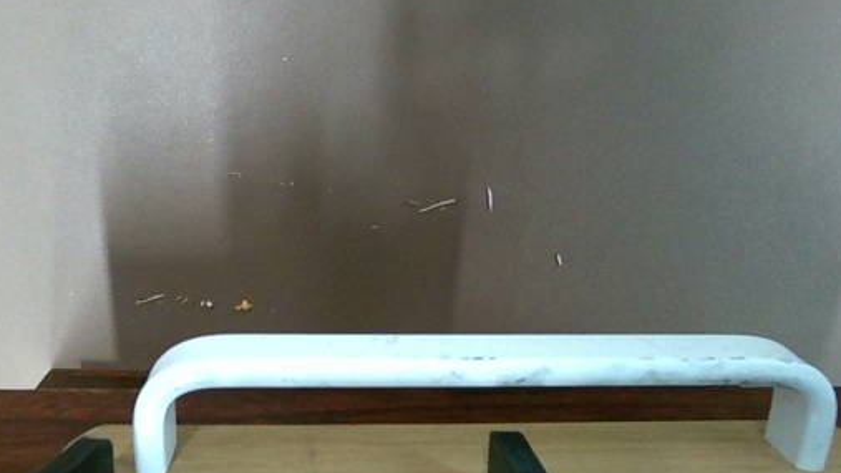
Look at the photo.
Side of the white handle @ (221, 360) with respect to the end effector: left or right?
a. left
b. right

a

